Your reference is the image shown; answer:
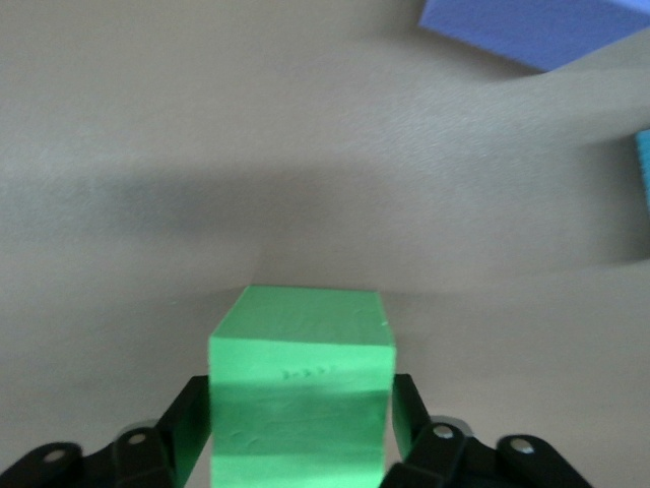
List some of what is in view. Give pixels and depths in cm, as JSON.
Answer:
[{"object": "purple cube", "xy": [529, 24], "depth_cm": 13.8}]

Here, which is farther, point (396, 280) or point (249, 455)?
point (396, 280)

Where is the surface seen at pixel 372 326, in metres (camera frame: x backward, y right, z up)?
(-0.143, 0.016, -0.030)

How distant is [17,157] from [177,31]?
92 millimetres

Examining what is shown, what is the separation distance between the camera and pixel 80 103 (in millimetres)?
171

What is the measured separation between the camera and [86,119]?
173mm

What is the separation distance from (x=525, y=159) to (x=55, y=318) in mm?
234

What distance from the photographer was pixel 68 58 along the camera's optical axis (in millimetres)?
168

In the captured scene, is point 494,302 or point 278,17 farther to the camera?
point 494,302

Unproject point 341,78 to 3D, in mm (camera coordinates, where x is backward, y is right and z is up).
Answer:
(-169, 6, 72)

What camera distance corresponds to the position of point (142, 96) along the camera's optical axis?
0.171 m

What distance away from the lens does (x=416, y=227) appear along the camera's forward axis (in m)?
0.180

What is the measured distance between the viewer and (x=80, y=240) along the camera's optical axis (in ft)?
0.600

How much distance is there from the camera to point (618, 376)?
0.634 feet

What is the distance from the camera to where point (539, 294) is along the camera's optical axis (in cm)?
18.6

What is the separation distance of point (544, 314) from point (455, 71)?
0.120m

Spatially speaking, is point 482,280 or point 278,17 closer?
point 278,17
